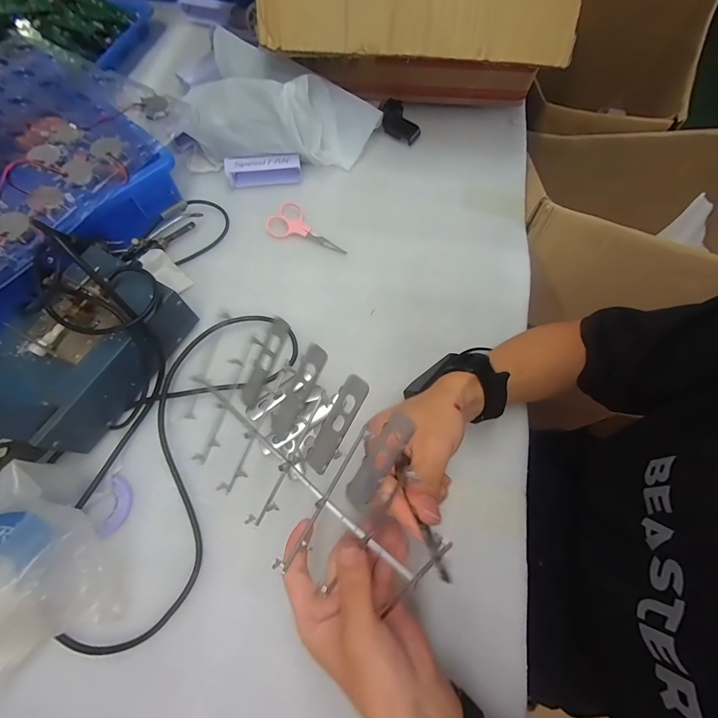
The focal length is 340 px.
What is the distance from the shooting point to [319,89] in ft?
1.479

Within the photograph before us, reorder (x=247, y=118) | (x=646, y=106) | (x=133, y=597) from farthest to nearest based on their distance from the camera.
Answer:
(x=646, y=106) → (x=247, y=118) → (x=133, y=597)

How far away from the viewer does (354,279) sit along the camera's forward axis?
430 millimetres

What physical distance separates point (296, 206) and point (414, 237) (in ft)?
0.537

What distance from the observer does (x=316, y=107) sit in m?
0.456

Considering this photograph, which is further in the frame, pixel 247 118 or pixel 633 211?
pixel 633 211

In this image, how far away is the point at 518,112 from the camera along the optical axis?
54.1 cm

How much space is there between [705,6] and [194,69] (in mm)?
1027

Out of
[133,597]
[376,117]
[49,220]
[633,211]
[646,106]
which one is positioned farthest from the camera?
[646,106]

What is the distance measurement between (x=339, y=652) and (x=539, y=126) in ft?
2.565

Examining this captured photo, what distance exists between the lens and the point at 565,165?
0.644m

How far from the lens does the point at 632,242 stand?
16.84 inches

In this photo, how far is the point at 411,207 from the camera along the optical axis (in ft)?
1.551

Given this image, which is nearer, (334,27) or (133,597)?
(133,597)

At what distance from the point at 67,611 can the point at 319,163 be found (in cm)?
56.4

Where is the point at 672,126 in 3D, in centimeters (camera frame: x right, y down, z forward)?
(51.2, -38.1, 55.7)

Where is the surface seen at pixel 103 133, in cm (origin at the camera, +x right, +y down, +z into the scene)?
(-29.3, -25.8, 39.0)

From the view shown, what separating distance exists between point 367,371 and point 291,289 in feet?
0.466

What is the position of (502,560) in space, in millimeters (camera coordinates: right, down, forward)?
(139, 195, 330)

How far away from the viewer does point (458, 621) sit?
31.0 cm

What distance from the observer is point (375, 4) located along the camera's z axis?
38.3 centimetres

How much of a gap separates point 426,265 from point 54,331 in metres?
0.401

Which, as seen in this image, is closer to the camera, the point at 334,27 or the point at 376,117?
the point at 334,27
